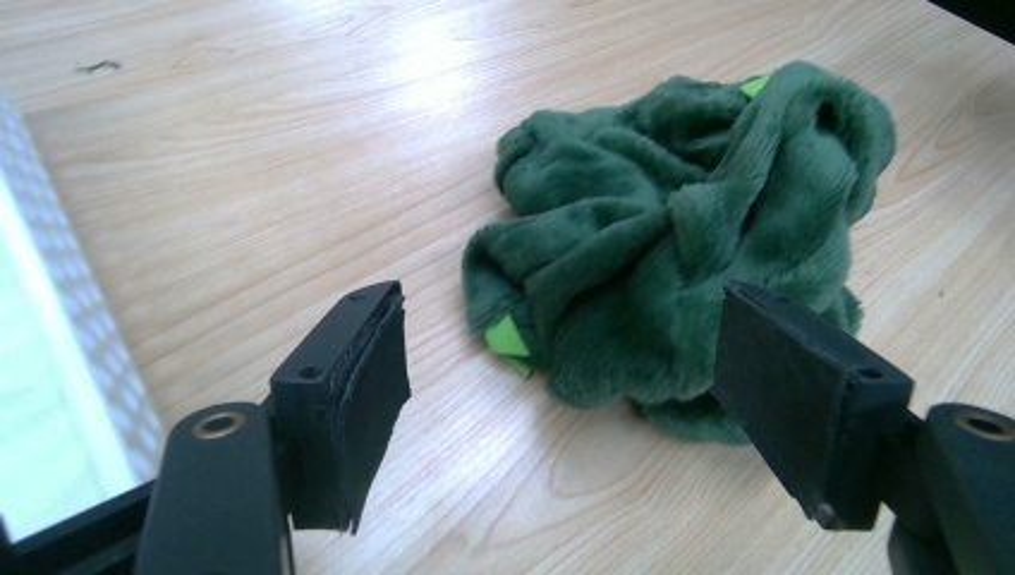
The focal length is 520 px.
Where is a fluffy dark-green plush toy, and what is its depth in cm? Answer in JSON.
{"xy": [693, 188], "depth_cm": 14.8}
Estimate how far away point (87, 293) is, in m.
0.161
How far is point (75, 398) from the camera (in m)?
0.102
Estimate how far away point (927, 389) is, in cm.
21.1
